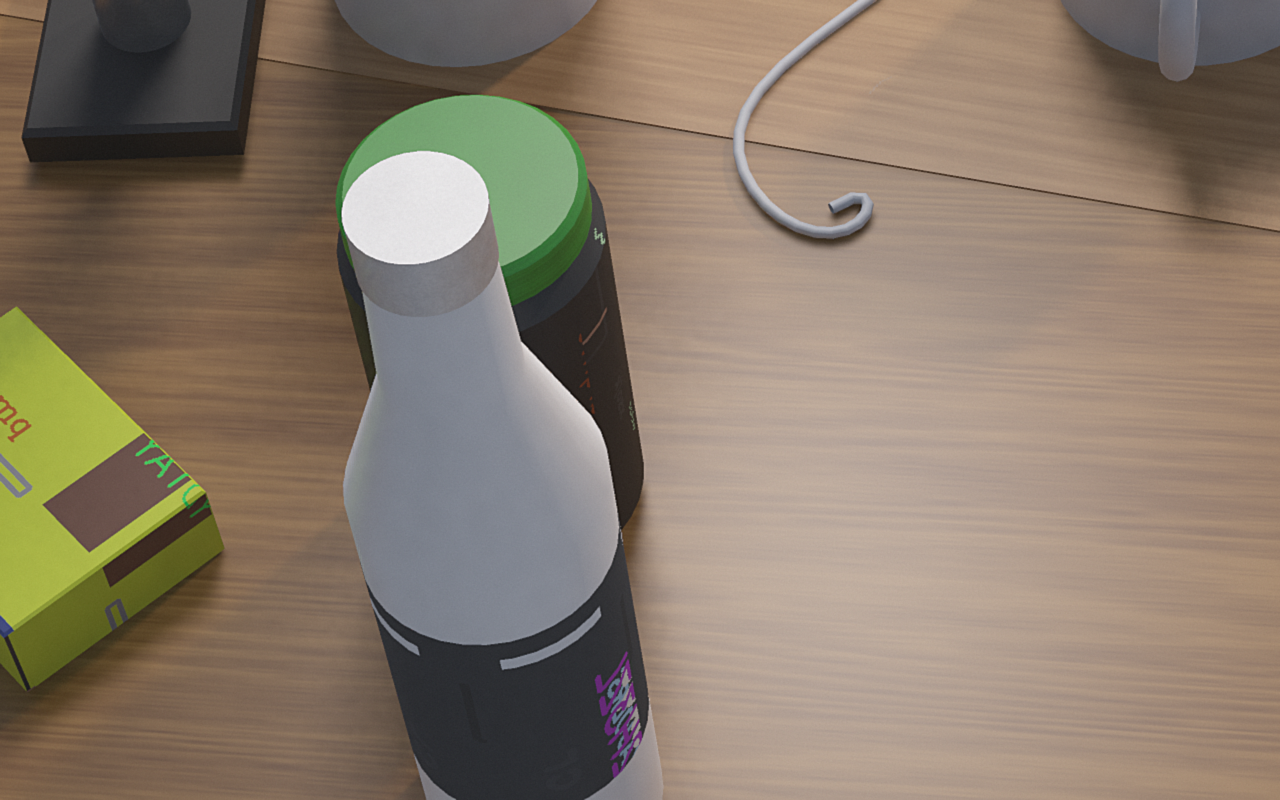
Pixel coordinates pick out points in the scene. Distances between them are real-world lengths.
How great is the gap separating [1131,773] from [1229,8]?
245 millimetres

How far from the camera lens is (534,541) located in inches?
29.61

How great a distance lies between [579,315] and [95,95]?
0.24 meters

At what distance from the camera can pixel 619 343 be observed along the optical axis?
2.889ft

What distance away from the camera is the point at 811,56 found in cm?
102.7

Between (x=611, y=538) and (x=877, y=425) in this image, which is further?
(x=877, y=425)

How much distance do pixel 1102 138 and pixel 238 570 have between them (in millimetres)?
279

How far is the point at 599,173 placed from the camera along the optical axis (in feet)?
3.31

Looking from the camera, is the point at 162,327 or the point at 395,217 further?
the point at 162,327

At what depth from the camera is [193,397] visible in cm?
97.1

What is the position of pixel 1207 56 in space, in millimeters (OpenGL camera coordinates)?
(166, 100, -1007)

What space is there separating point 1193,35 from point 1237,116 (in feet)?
0.17

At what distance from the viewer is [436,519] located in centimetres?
74.6

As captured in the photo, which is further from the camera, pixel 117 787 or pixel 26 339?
pixel 26 339

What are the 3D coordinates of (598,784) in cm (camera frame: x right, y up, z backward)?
(-1.0, -9.3, -83.2)

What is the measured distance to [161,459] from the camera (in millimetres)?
924

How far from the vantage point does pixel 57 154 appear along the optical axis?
1025 millimetres
